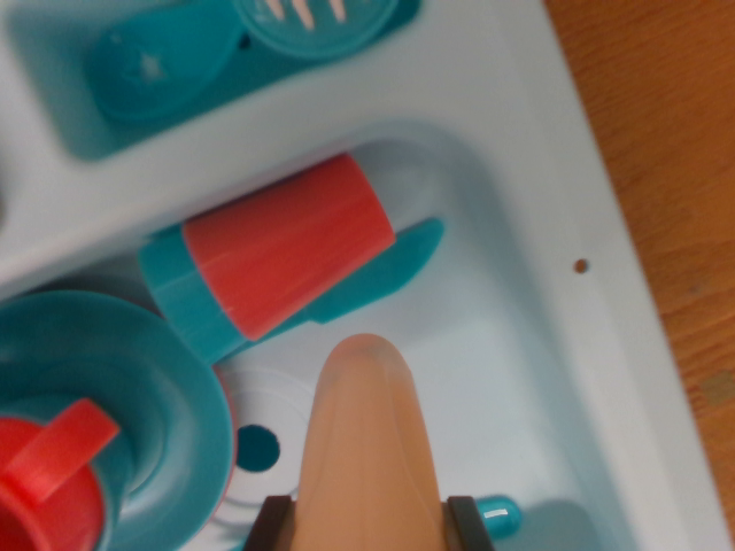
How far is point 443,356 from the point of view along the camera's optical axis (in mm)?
242

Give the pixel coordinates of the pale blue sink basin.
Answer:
(521,343)

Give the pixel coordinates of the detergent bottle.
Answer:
(287,243)

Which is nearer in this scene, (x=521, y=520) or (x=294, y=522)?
(x=294, y=522)

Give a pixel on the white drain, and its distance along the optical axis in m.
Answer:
[269,418], 0.245 m

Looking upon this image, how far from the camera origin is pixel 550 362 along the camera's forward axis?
0.198m

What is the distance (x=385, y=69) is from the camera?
6.51 inches

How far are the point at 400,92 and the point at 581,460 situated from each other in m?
0.126

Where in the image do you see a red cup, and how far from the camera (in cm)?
(46, 471), 16.6 cm

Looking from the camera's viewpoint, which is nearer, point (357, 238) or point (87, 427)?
point (87, 427)

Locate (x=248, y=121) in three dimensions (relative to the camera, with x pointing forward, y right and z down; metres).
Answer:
(0.167, -0.030, -0.039)

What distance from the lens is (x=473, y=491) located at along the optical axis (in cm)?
25.0

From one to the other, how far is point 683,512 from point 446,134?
0.118m

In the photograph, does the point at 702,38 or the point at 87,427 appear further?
the point at 702,38

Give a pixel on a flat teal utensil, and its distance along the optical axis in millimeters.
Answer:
(402,268), 233 millimeters

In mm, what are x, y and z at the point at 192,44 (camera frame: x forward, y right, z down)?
(189, -48, -64)

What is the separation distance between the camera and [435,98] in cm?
16.7

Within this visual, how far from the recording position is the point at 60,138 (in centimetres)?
16.7

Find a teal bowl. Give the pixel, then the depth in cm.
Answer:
(138, 367), 22.6 cm

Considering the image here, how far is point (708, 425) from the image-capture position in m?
0.287

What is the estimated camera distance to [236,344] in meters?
0.207

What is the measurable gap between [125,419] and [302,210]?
94mm

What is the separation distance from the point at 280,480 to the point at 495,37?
16.4 centimetres
